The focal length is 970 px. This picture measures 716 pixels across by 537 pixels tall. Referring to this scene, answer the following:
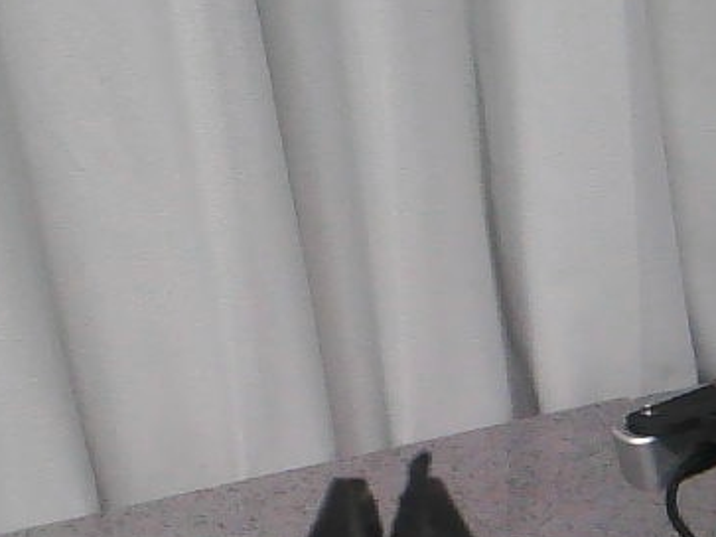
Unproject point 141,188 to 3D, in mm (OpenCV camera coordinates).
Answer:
(-135, -50, 609)

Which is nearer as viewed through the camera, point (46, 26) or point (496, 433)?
point (46, 26)

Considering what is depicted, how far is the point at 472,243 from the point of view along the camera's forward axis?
667mm

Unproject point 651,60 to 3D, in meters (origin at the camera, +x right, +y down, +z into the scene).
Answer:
(0.196, -0.139, 0.646)

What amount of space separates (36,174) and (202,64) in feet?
0.424

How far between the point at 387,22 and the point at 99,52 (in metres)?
0.172

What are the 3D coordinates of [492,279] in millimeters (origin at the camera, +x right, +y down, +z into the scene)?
(95, 8, 686)

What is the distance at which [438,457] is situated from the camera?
0.662m

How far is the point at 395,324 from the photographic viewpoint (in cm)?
65.6

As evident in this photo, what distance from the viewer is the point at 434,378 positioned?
67.8 centimetres

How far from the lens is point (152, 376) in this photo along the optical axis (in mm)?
646

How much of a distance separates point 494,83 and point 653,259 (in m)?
0.172

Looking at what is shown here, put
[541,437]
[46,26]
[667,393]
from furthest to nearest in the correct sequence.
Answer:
[667,393], [541,437], [46,26]

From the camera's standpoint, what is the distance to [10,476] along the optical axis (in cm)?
61.1

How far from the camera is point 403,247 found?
635 millimetres

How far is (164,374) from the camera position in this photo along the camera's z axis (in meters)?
0.645

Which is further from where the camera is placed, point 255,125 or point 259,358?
point 259,358

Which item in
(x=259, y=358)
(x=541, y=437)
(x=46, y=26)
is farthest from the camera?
(x=541, y=437)

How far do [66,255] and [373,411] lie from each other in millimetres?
234

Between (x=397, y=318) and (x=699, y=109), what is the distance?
281 mm

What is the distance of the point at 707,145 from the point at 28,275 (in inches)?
19.29

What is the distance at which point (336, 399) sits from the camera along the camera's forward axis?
0.680 m

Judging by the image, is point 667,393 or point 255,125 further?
point 667,393
